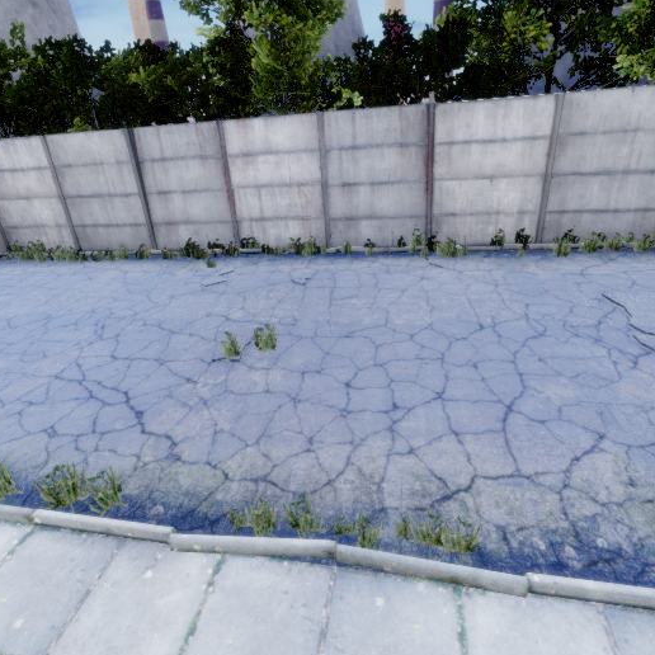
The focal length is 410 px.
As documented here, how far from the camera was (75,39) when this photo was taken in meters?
14.3

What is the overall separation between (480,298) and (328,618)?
641 centimetres

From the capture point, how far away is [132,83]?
1286 cm

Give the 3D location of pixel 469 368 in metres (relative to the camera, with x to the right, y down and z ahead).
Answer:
(2.08, 0.58, 6.00)

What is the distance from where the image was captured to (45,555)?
3904mm

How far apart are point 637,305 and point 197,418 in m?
7.66

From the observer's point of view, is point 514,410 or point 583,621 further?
point 514,410

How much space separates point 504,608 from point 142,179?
43.7ft

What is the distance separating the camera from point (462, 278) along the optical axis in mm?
9169

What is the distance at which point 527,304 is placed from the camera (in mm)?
7767

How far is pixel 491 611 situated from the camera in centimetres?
320

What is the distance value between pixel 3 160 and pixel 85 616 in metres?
14.8

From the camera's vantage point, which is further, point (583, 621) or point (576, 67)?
point (576, 67)

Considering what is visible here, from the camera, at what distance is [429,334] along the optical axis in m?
7.00

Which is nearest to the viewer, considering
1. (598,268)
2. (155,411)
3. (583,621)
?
(583,621)

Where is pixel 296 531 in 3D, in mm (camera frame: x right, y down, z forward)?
(-288, 1864, 3913)

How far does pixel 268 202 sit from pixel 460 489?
32.3 feet

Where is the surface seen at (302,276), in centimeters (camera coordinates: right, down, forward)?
(-61, -131, 1000)

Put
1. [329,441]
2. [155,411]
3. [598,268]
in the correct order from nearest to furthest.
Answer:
[329,441]
[155,411]
[598,268]

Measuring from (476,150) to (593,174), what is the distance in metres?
2.93

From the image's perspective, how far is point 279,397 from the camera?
573 cm

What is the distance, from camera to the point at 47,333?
8206mm
